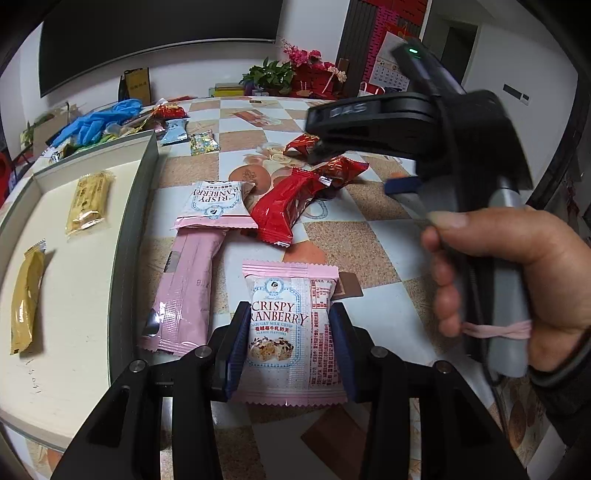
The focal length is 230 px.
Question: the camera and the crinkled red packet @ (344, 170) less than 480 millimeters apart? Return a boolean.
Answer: True

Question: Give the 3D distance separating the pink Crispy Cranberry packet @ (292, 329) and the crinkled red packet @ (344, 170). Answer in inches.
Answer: I get 6.4 inches.

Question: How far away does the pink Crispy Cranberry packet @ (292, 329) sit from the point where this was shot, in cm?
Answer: Roughly 10.2 centimeters from the viewpoint.

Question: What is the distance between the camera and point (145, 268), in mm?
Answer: Point (145, 268) sits about 131 millimeters away.

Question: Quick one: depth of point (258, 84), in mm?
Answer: About 1013 millimeters from the camera.

